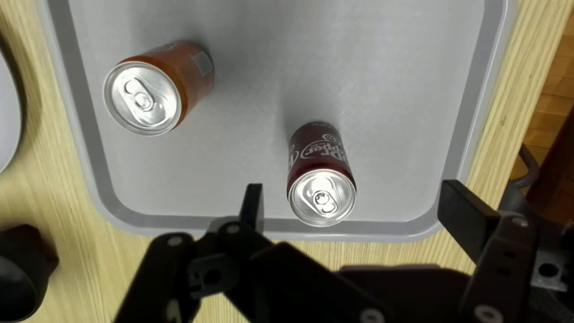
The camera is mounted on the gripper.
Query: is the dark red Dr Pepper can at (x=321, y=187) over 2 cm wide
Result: Yep.
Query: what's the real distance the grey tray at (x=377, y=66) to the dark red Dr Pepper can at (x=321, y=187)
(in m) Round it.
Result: approx 0.15 m
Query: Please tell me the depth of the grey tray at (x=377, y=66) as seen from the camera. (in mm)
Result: Roughly 317 mm.
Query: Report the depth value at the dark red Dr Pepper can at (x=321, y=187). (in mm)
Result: Estimated at 242 mm.
